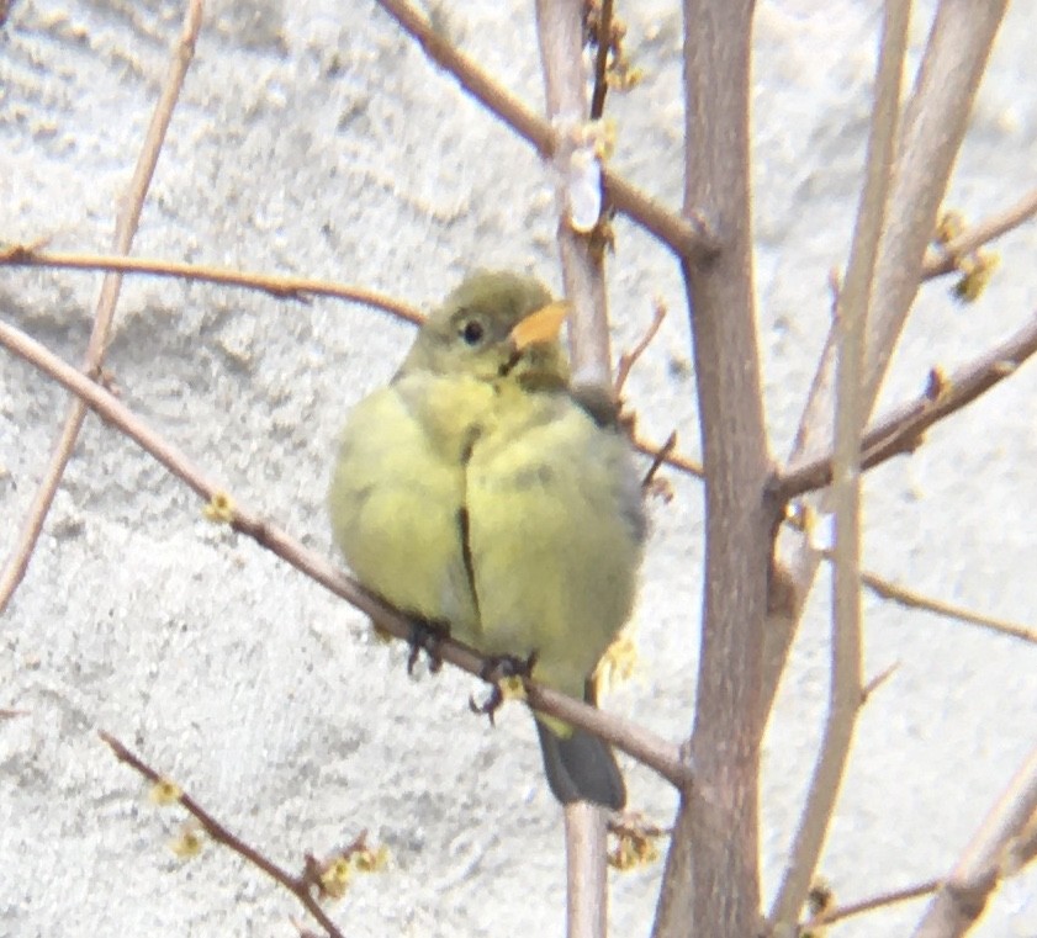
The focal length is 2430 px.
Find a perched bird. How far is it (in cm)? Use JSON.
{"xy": [500, 504], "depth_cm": 59.7}
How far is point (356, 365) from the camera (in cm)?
77.3
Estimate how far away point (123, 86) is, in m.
0.763
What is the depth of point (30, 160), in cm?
74.4
